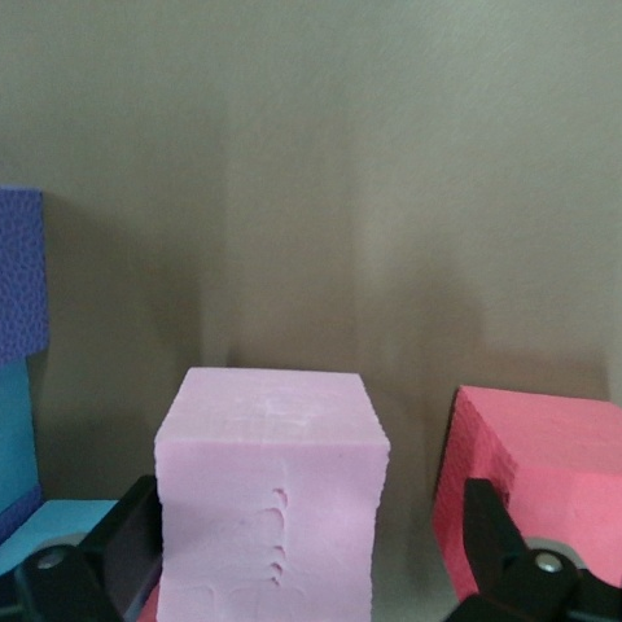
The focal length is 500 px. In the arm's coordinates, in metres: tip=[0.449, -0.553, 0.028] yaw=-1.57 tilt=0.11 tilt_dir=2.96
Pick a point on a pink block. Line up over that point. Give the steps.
Pink block: at (274, 498)
Spot straight below the gripper: (316, 506)
Error right in the picture ≈ -0.008 m
Error up in the picture ≈ 0.021 m
Picture right, in the arm's axes = (cos(yaw), sin(yaw)) = (cos(-1.57), sin(-1.57)) = (0.001, -1.000)
Picture up, in the arm's axes = (-sin(yaw), cos(yaw)) = (1.000, 0.001)
Move = error right · picture right + error up · picture up = -0.008 · (0.001, -1.000) + 0.021 · (1.000, 0.001) = (0.021, 0.008) m
Target = tip + move = (0.449, -0.553) + (0.021, 0.008) = (0.470, -0.545) m
Distance to move = √(0.021² + 0.008²) = 0.022 m
Already lined up (within 0.02 m)? 0.022 ≥ 0.02, so no
